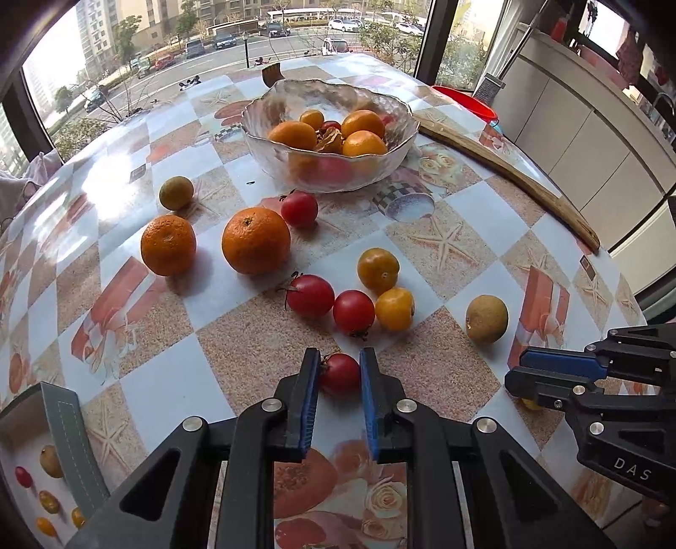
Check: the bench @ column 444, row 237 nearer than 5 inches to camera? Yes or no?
No.

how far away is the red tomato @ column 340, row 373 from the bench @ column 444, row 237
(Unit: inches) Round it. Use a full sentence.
Taking depth into account, the bench @ column 444, row 237 and the red tomato @ column 340, row 373 are 5 inches apart.

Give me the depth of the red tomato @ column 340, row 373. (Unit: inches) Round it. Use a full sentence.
Measured from the camera, the red tomato @ column 340, row 373 is 4 inches away.

